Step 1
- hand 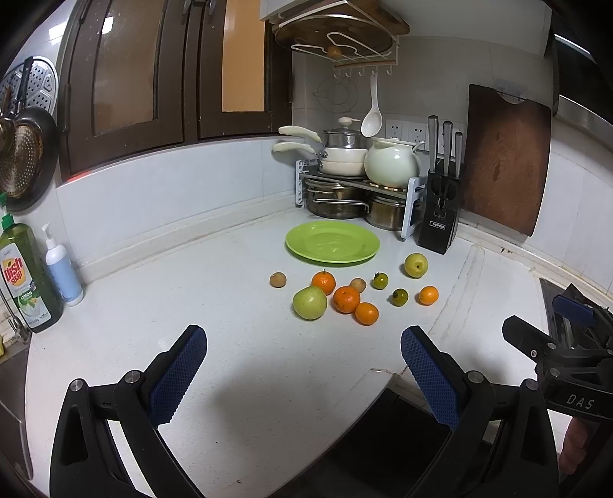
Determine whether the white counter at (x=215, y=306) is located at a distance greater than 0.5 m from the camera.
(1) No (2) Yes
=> (1)
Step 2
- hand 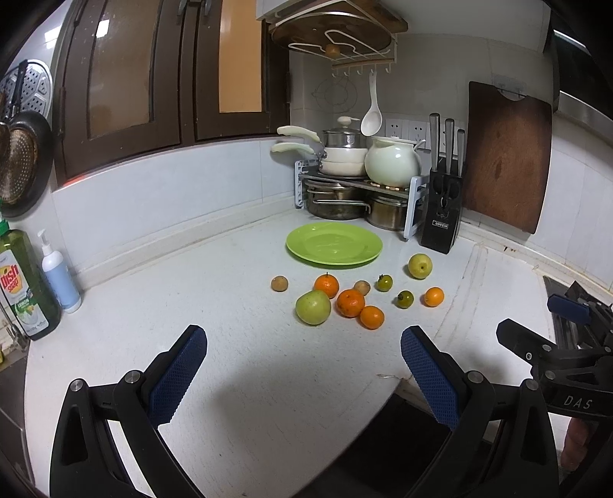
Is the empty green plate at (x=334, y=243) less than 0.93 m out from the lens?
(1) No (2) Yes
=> (2)
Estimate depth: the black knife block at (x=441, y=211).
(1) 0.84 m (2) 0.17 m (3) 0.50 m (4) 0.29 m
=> (3)
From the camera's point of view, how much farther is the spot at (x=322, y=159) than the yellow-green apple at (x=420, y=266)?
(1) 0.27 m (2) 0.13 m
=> (1)
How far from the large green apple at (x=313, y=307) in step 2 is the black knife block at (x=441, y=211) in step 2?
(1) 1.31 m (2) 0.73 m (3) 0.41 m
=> (3)
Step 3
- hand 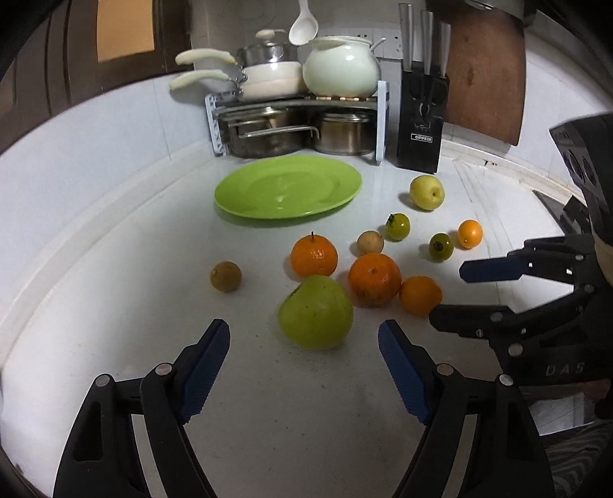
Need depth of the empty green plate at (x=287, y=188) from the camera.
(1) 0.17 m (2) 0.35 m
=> (2)
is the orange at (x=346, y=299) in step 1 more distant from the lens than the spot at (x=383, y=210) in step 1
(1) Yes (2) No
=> (2)
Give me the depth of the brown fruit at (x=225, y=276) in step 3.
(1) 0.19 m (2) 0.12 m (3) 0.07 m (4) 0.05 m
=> (1)
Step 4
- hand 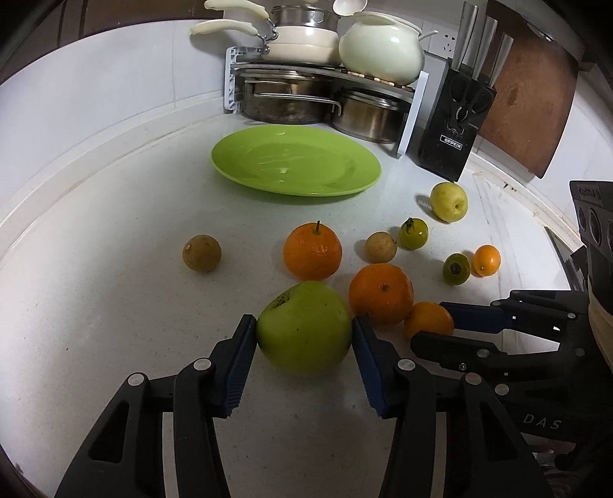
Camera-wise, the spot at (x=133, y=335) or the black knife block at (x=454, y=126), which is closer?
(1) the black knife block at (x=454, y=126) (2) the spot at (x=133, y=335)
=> (2)
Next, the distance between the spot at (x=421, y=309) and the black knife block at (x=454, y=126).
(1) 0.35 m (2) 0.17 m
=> (1)
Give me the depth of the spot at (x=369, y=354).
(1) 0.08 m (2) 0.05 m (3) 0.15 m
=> (1)
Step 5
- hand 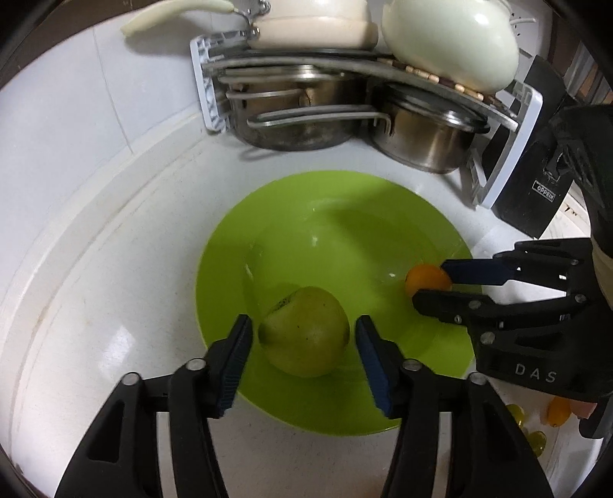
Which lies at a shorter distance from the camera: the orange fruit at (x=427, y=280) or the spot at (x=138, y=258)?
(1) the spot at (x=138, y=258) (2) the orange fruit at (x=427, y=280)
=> (2)
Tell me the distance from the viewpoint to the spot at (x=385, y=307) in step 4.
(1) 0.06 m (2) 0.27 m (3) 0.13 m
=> (3)
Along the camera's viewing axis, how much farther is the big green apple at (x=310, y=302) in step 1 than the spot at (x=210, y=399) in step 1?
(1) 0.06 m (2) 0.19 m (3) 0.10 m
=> (3)
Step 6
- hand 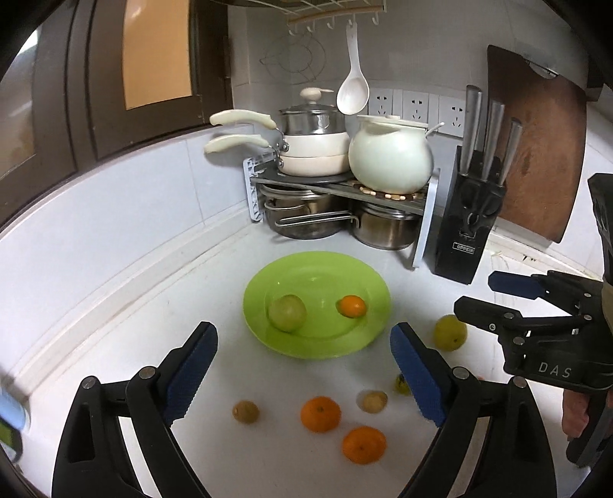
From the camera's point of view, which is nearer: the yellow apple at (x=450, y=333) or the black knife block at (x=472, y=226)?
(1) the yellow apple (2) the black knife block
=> (1)
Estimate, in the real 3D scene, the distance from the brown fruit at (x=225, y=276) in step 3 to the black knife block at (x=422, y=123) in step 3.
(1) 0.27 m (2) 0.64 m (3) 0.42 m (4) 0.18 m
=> (3)
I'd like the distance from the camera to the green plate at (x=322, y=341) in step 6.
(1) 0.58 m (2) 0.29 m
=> (2)
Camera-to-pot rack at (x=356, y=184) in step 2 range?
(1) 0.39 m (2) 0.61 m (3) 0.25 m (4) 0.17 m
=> (2)
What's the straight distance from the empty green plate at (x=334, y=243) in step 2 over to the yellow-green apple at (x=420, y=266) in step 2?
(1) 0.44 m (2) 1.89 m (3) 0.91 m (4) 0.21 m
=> (4)
